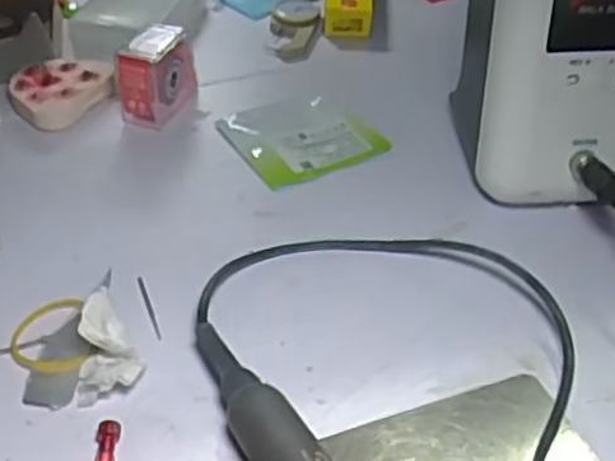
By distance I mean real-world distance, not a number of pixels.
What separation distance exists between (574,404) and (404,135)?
210 mm

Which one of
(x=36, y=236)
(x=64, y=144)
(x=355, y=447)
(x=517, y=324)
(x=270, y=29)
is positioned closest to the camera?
(x=355, y=447)

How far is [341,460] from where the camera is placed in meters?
0.33

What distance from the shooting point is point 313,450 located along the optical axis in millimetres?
298

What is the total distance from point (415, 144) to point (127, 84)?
0.19m

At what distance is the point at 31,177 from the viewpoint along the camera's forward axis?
45.4 centimetres

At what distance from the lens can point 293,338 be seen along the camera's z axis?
37.5 centimetres

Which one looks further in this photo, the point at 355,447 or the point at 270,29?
the point at 270,29

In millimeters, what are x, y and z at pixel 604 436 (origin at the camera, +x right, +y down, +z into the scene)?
(132, 92, 348)

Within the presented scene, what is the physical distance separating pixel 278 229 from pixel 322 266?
0.04 metres

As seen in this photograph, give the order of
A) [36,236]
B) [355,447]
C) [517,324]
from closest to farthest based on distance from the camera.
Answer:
[355,447]
[517,324]
[36,236]

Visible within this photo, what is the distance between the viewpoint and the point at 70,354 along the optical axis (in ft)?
1.18

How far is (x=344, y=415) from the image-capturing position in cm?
34.4

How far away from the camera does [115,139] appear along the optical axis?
0.49 meters

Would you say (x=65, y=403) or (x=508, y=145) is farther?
(x=508, y=145)

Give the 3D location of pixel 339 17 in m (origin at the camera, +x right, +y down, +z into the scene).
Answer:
(0.025, -0.165, 0.597)

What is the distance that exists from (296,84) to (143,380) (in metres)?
0.27

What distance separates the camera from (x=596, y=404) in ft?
1.17

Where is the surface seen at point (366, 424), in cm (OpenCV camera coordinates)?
(2.6, 8.6, 34.1)

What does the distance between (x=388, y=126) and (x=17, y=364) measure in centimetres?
27.7

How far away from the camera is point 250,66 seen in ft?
1.86

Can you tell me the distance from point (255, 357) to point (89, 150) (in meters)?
0.20

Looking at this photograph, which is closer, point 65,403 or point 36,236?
point 65,403
